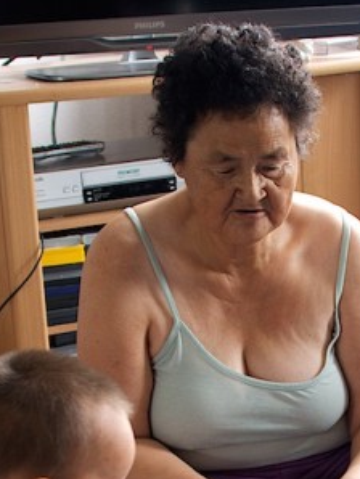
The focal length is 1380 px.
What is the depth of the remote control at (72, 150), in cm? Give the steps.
Edges: (31, 154), (105, 146)
Actual size parallel to the image plane ≈ 18.4 cm
Apparent size = √((105 - 31)² + (154 - 146)²) = 74 px
Distance = focal length · actual size / apparent size = 1380 · 18.4 / 74 = 343.1 cm
